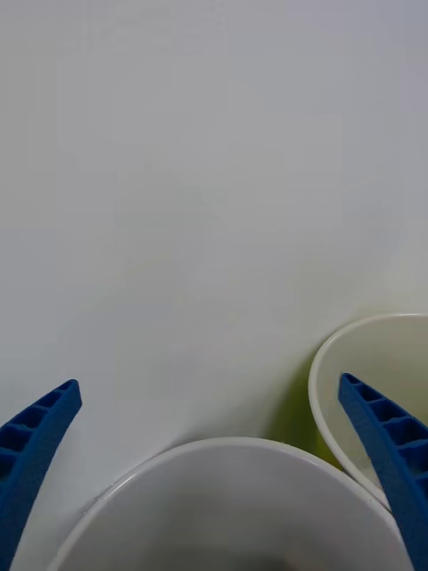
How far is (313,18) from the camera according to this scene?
0.201m

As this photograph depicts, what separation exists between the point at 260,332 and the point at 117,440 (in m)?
0.122

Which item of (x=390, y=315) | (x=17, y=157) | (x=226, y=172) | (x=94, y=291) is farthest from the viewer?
(x=390, y=315)

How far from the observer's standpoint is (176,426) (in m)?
0.243

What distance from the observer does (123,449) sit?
220 mm

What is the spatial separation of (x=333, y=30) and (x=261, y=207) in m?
0.115

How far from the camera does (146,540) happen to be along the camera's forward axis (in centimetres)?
24.3

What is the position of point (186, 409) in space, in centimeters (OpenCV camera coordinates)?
(-1.8, 8.4, 24.1)

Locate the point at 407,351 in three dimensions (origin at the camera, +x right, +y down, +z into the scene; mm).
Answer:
(194, 64, 346)

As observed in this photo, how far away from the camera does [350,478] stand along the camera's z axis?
8.45 inches

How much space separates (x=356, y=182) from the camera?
26.6cm

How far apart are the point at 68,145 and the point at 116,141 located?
21 millimetres

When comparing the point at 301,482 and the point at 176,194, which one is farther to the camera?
the point at 301,482

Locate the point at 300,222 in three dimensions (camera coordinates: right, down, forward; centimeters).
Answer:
(6.1, -4.5, 24.6)

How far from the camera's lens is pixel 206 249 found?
0.674 feet

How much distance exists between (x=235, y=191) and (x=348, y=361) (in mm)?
211

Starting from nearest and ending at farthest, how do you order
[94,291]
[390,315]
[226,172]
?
1. [94,291]
2. [226,172]
3. [390,315]

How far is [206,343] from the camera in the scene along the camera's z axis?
0.231m

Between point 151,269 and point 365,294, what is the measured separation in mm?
230

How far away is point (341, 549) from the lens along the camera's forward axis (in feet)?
0.730

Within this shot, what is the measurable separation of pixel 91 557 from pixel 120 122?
24.2cm

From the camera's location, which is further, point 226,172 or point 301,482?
point 301,482
